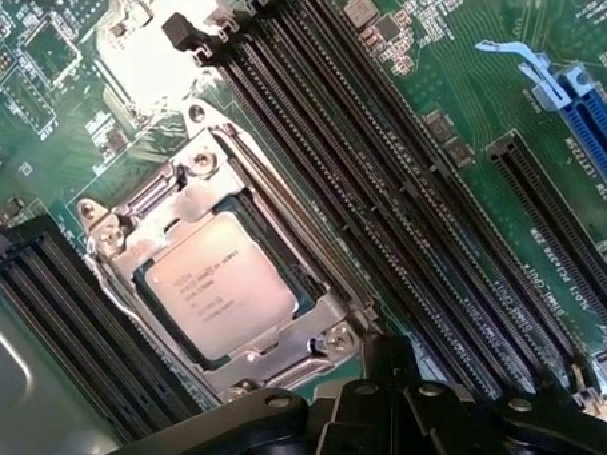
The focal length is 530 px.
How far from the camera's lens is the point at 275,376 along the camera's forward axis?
0.178m

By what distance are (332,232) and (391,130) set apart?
36 mm

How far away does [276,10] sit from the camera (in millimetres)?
140

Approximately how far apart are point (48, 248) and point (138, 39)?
0.083m

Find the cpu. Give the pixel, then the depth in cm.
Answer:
[223, 284], 17.0 cm

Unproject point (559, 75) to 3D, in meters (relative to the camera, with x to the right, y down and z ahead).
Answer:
(0.065, -0.039, 0.127)

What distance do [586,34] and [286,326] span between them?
11.9cm

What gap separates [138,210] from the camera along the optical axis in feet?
0.574

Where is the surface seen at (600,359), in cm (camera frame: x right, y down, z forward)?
(8.6, 3.8, 14.6)

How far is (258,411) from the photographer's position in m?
0.103

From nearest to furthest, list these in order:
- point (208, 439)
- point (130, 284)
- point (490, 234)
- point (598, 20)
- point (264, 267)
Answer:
point (208, 439), point (598, 20), point (490, 234), point (264, 267), point (130, 284)

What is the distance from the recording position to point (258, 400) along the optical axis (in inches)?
4.21

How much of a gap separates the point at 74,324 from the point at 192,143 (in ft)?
0.294

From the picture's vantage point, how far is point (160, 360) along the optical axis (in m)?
0.201

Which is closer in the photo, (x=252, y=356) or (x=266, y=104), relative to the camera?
(x=266, y=104)

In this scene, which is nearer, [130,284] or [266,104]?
[266,104]

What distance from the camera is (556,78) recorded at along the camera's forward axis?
0.127 metres

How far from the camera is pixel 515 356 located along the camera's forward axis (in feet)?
0.495
